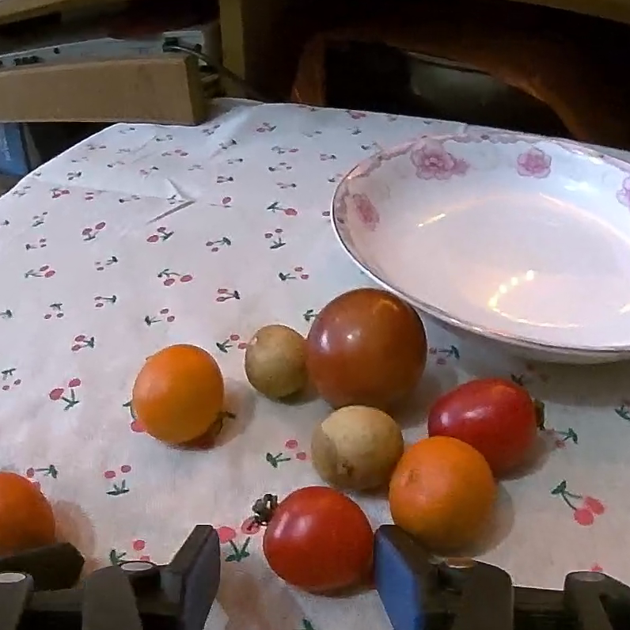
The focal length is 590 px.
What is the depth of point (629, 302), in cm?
22.6
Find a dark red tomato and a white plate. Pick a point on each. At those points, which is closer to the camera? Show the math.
Dark red tomato: at (320, 542), depth ≈ 14.9 cm
White plate: at (553, 249), depth ≈ 25.6 cm
Comparison: 14.9 < 25.6
Closer to the camera: dark red tomato
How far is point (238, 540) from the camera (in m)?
0.17
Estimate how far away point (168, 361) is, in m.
0.19
